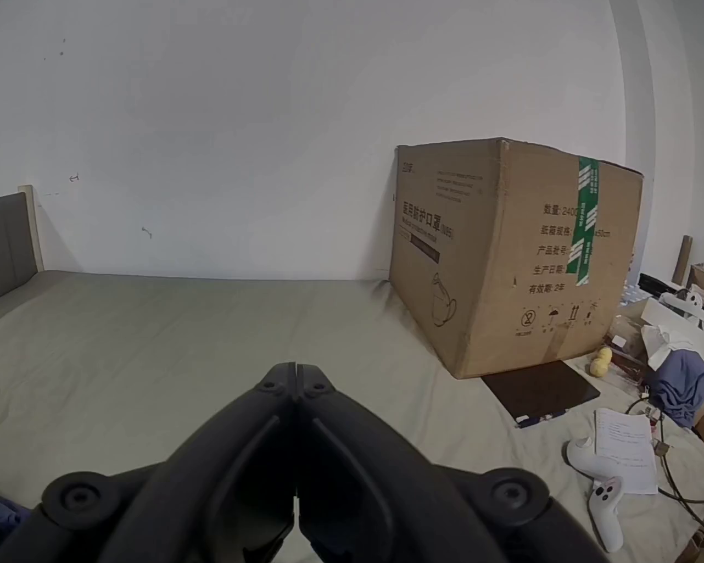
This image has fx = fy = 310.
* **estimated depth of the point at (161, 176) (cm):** 92
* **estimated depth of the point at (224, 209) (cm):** 101
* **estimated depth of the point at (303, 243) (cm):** 111
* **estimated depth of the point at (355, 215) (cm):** 111
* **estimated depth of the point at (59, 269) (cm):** 94
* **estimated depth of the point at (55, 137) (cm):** 74
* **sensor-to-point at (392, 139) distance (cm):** 103
